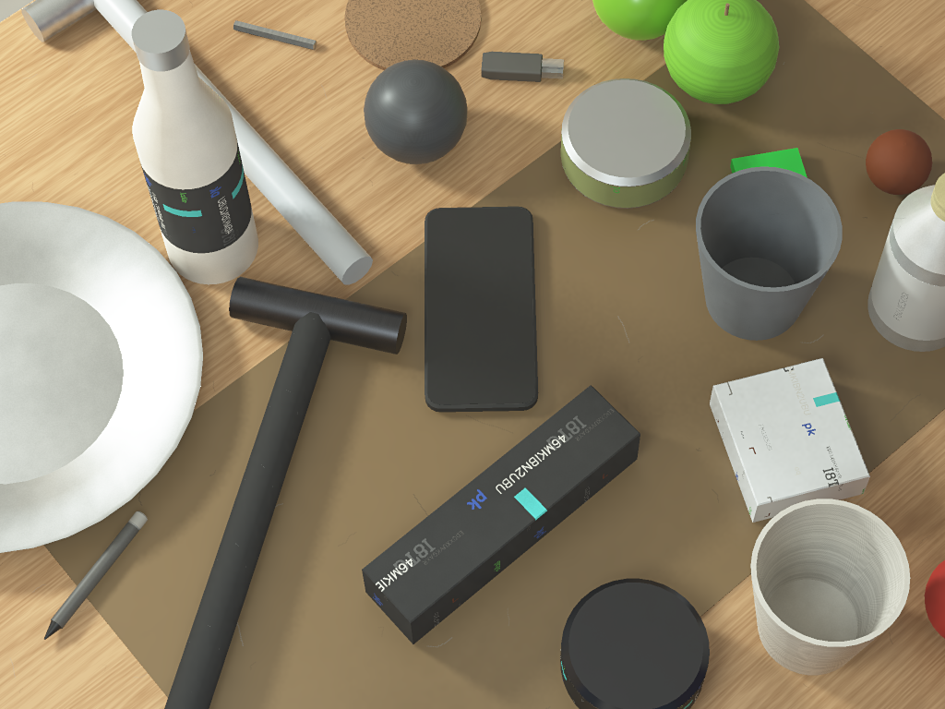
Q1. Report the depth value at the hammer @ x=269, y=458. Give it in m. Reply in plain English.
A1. That's 1.21 m.

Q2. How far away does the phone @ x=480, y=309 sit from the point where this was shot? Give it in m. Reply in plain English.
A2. Looks like 1.28 m.

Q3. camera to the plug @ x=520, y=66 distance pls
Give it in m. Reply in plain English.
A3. Looks like 1.36 m.

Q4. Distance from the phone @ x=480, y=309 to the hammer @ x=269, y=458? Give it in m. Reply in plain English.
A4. Best guess: 0.17 m.

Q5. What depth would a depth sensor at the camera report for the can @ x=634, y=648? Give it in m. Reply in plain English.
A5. I'd estimate 1.14 m.

